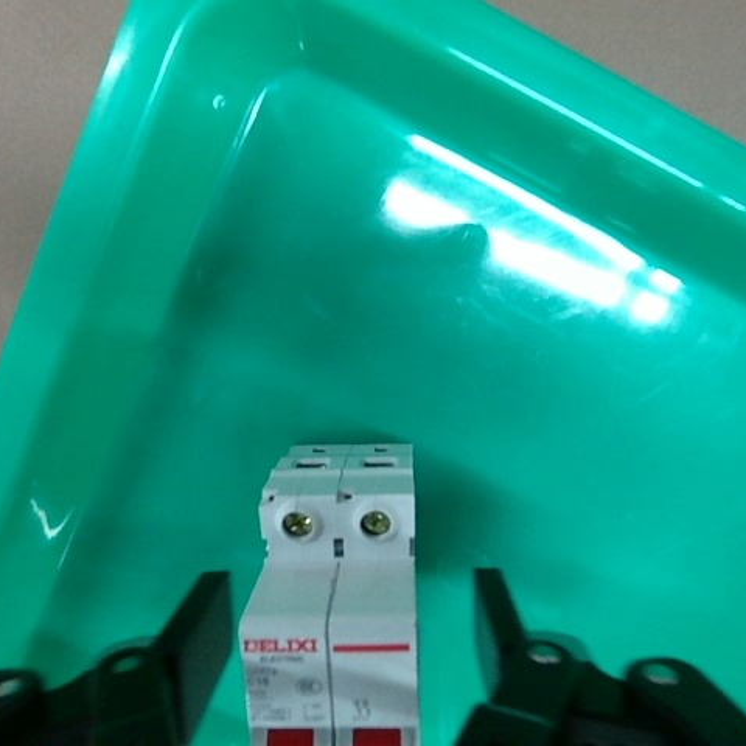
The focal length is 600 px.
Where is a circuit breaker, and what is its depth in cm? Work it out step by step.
Position in the image: (338, 597)
Opposite edges: (252, 595), (415, 595)
Apparent span = 415 - 252 = 163 px
Physical span ≈ 3.5 cm
Distance = focal length * physical span / apparent span = 600 * 3.5 / 163 = 12.9 cm
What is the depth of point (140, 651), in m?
0.114
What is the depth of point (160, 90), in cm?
13.6
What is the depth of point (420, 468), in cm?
17.8
